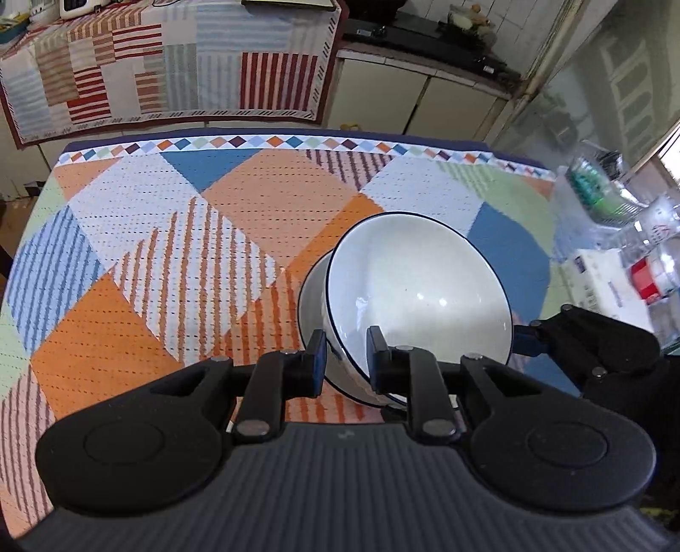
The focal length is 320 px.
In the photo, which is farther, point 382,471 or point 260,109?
point 260,109

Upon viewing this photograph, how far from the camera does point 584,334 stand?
148mm

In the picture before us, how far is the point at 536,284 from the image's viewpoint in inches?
12.61

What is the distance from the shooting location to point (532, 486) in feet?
0.122

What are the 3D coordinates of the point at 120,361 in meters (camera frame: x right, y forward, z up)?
(-0.174, 0.193, -0.077)

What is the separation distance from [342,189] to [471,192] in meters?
0.170

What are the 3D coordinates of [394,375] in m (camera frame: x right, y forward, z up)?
(0.017, 0.100, -0.037)

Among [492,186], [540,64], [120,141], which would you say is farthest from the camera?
[540,64]

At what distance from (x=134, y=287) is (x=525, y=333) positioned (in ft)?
0.973

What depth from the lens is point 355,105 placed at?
1.058m

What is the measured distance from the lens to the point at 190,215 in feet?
0.899

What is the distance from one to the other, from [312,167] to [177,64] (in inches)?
33.22

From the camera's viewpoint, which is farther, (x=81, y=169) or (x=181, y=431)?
(x=81, y=169)

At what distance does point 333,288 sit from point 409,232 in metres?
0.064

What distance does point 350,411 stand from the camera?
21.8cm

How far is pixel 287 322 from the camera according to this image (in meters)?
0.244

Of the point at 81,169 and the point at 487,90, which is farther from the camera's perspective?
the point at 487,90

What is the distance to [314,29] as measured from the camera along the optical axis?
77.2 cm

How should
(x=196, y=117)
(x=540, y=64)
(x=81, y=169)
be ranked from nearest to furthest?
(x=81, y=169)
(x=540, y=64)
(x=196, y=117)

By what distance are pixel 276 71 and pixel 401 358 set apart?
1048 millimetres

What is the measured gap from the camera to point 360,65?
91.0cm

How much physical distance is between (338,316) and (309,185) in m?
0.208

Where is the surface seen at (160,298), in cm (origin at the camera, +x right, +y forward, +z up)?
(-15.1, 22.8, -2.9)
